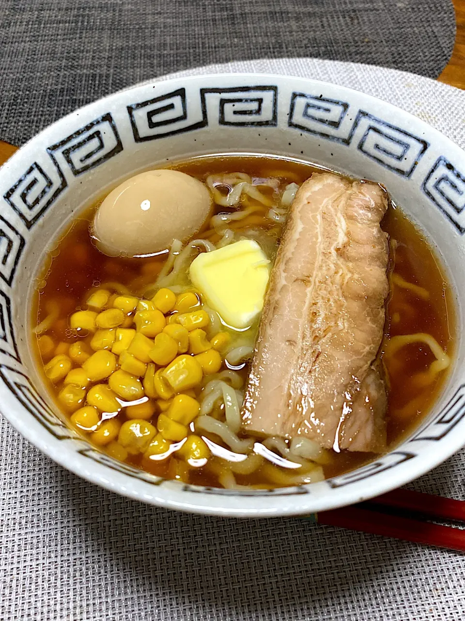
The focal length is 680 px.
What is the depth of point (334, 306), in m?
0.249
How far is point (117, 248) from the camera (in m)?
0.281
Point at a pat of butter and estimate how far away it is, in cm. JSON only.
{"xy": [233, 281], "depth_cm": 26.2}
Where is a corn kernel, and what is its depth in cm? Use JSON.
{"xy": [136, 435], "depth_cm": 23.0}
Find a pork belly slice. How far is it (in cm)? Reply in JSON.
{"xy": [324, 321], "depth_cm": 24.5}
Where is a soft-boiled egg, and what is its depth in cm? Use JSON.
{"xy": [150, 213], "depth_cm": 27.8}
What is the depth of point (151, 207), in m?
0.279
